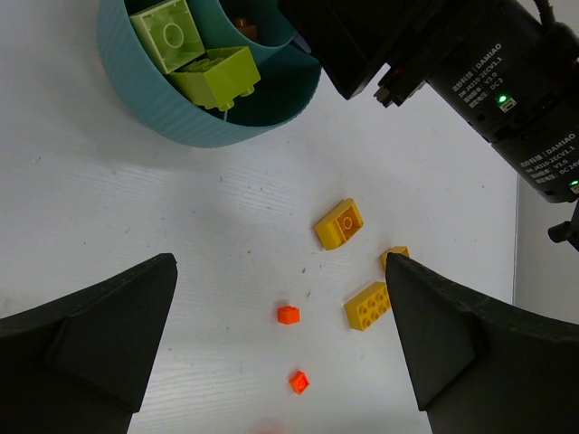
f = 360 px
Query: Work out how far the spot at pixel 21,362 is from the camera's viewpoint.
Result: 6.6 centimeters
Query: What depth does the camera see the spot at pixel 194,364 at?
Result: 30.2 centimeters
Query: Determine whether the spot at pixel 517,33 is positioned at a distance of less than 29 centimeters from the camera.
Result: Yes
Query: How much farther off is the spot at pixel 247,173 than the spot at pixel 69,173?
Result: 9.1 centimeters
